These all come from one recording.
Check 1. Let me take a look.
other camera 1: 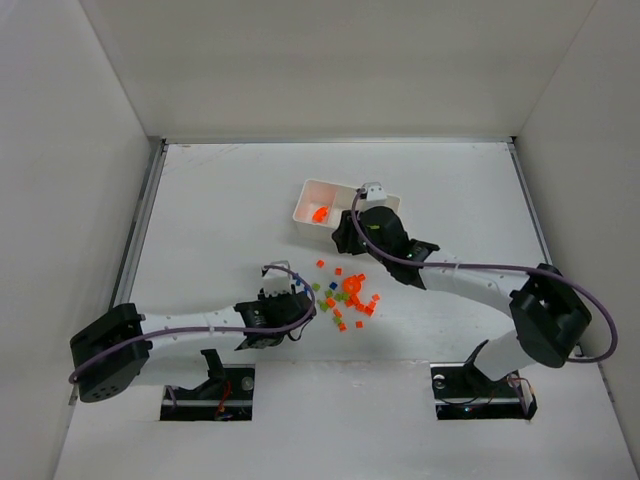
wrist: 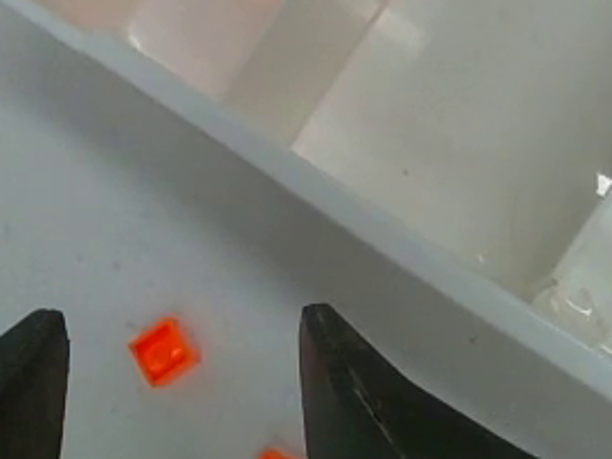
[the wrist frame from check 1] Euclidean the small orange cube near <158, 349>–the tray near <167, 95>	10.8 centimeters
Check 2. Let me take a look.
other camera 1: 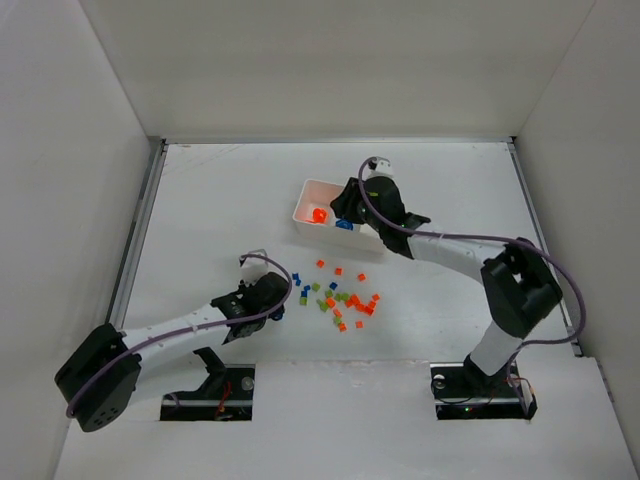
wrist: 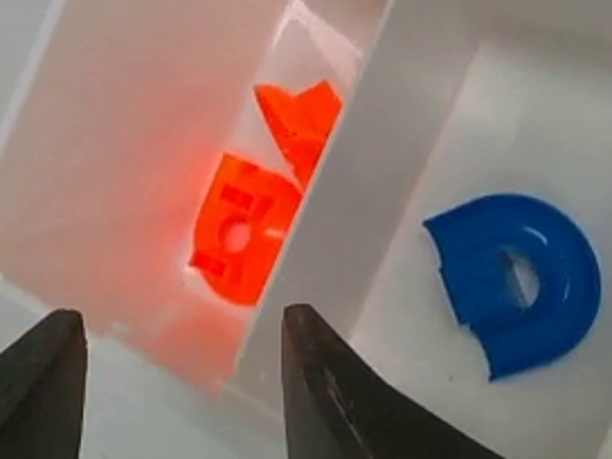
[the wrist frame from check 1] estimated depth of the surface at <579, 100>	25.5 centimeters
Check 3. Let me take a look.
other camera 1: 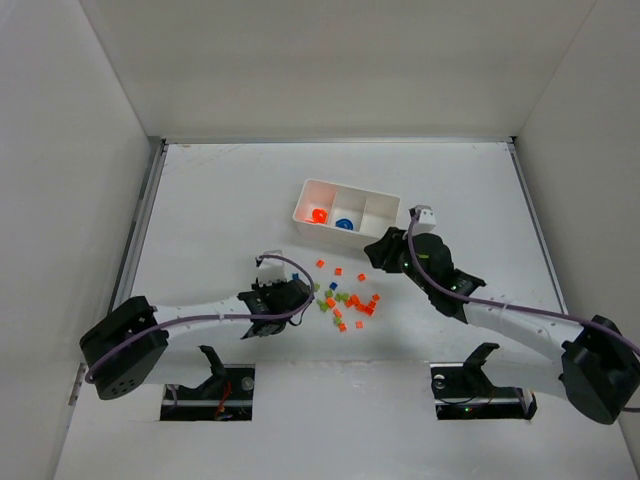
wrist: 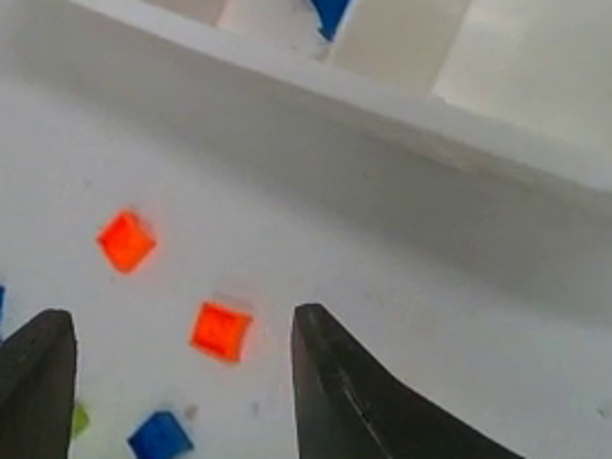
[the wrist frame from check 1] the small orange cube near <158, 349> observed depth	27.1 centimeters
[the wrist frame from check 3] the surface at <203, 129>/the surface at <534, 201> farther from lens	the surface at <203, 129>
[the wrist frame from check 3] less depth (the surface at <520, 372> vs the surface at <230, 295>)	the surface at <520, 372>
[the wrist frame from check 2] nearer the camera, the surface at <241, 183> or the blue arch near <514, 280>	the blue arch near <514, 280>
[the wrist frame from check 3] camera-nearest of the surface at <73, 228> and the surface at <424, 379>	the surface at <424, 379>
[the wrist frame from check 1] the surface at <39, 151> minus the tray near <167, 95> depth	11.3 centimeters
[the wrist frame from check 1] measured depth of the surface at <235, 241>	27.8 centimeters
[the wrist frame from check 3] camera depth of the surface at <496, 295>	26.1 centimeters
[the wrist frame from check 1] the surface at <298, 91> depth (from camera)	25.2 centimeters
